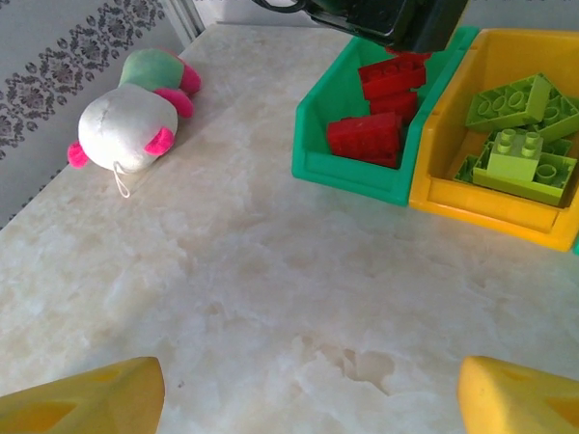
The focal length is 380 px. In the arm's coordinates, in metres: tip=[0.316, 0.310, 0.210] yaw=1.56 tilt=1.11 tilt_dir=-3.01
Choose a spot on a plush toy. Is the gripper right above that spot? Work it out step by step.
Plush toy: pixel (125, 118)
Spot straight below the gripper: below the image
Offset right in the image: about -0.252 m
Offset up in the image: about 0.343 m
Image right, in the arm's axes = (cos(yaw), sin(yaw)) = (cos(1.56), sin(1.56)) = (0.011, 1.000)
Image up, in the arm's axes = (-sin(yaw), cos(yaw)) = (-1.000, 0.011)
Move = offset right * image right + offset up * image up = -0.252 * (0.011, 1.000) + 0.343 * (-1.000, 0.011) = (-0.346, -0.248) m
New position = tip + move = (0.316, 0.310) + (-0.346, -0.248) = (-0.030, 0.062) m
Length of the move = sqrt((-0.346)^2 + (-0.248)^2) = 0.426 m
Lined up (within 0.02 m)? 0.426 >= 0.02, so no
